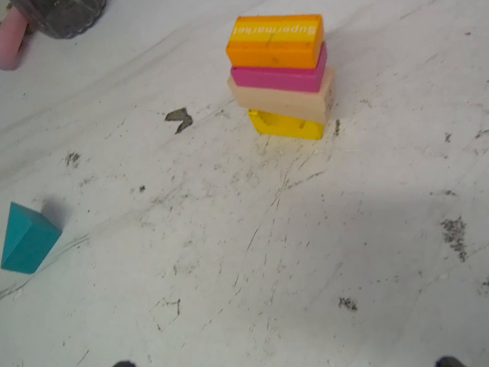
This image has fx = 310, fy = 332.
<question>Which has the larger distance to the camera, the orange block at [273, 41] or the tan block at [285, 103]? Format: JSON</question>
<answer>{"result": "tan block"}</answer>
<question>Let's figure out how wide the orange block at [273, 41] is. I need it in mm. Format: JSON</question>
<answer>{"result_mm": 30}</answer>
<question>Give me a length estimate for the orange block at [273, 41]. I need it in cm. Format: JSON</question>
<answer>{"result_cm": 6.0}</answer>
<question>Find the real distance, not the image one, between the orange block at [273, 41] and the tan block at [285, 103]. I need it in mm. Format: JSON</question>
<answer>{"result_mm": 42}</answer>
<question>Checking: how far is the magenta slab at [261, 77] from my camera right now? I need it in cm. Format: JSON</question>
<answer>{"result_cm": 20.6}</answer>
